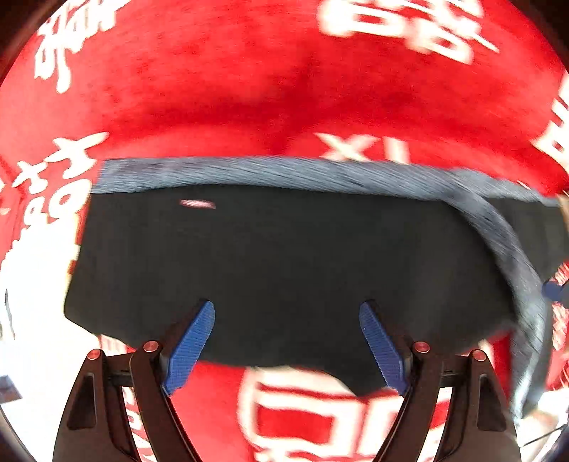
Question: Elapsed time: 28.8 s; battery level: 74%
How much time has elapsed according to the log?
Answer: The elapsed time is 28.8 s.

Question: What's the straight distance from the grey-blue ribbed waistband near (285, 171) over to the red blanket near (221, 92)? Tell me briefly.
Answer: About 103 millimeters apart.

Question: What's the camera depth reading for the red blanket near (221, 92)? Tell me briefly.
Answer: Depth: 170 millimeters.

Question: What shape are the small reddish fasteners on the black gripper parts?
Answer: Small and round

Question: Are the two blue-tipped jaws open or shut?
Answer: The two blue-tipped jaws are open.

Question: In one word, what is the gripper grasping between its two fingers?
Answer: Nothing

